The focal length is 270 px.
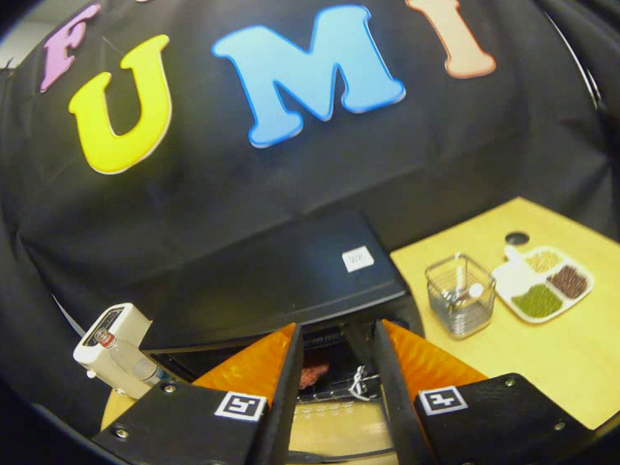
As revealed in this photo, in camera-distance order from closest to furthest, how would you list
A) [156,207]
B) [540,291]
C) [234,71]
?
[540,291] → [234,71] → [156,207]

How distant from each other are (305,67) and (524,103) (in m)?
0.566

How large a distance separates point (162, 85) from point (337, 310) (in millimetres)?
558

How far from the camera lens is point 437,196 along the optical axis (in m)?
0.540

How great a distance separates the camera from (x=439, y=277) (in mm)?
381

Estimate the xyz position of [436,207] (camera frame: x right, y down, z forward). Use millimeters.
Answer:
(285, -61, 549)

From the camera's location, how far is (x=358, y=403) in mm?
289

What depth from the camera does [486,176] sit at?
20.52 inches

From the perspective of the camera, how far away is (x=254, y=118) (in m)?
0.466

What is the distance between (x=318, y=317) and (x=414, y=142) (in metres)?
0.453

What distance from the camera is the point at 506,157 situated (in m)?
0.499

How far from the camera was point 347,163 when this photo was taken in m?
0.515

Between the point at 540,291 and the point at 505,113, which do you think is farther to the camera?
the point at 505,113

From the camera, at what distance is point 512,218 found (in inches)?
19.07

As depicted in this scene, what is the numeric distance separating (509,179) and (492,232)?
0.637 feet

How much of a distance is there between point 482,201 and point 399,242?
24.6 centimetres

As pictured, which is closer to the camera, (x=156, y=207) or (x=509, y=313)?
(x=509, y=313)

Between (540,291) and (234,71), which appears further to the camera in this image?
(234,71)

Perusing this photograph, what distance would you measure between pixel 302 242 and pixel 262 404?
329 millimetres

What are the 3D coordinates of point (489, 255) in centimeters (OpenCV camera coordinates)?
(34.6, 5.7, 42.8)

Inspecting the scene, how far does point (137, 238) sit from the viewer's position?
0.545 metres

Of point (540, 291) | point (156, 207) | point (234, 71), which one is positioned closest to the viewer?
point (540, 291)

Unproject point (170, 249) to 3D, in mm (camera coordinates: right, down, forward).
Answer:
(-335, 51, 571)
